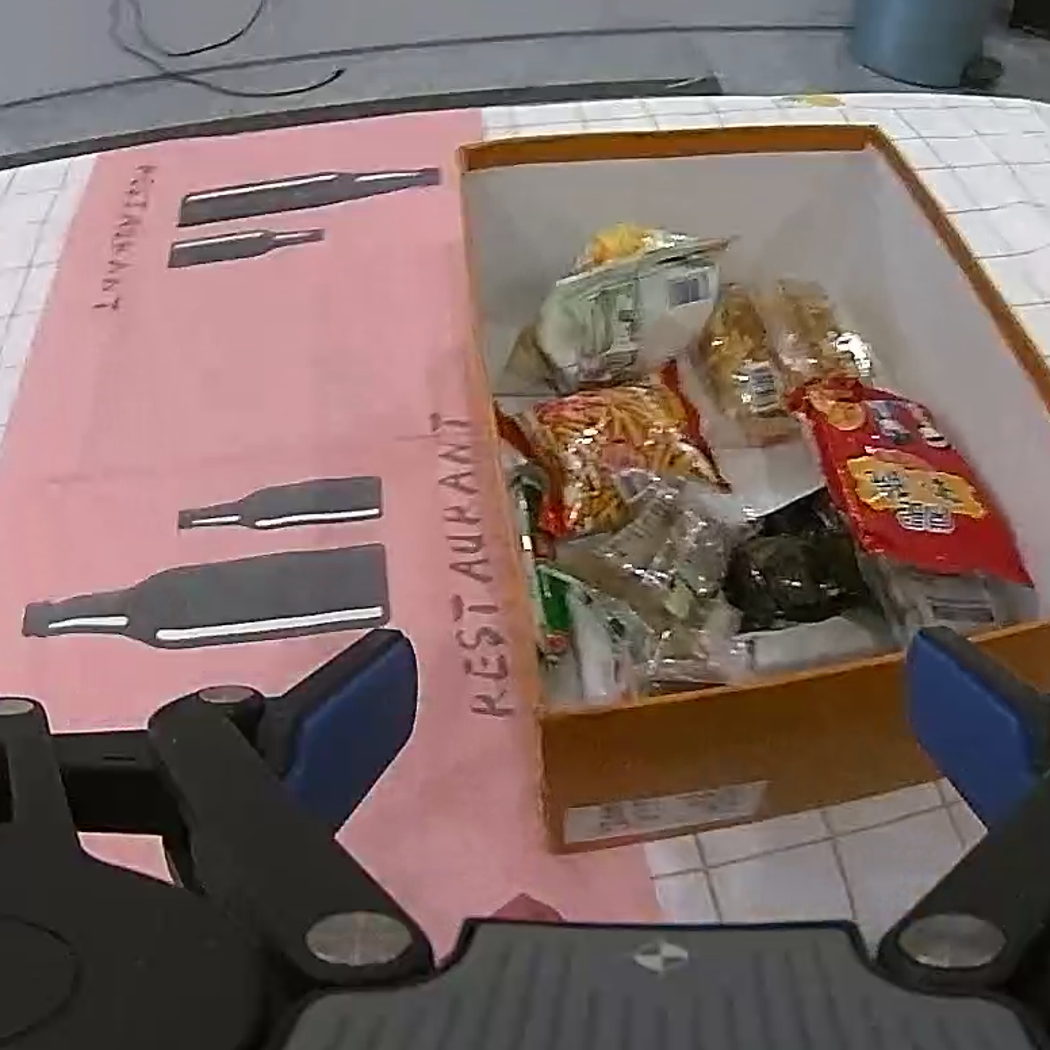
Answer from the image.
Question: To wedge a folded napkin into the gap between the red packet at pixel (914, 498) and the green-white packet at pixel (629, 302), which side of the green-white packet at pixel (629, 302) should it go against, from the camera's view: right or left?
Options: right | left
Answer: right

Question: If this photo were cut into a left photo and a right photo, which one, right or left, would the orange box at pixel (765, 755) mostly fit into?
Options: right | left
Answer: right

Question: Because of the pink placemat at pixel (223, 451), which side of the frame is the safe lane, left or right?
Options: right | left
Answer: right

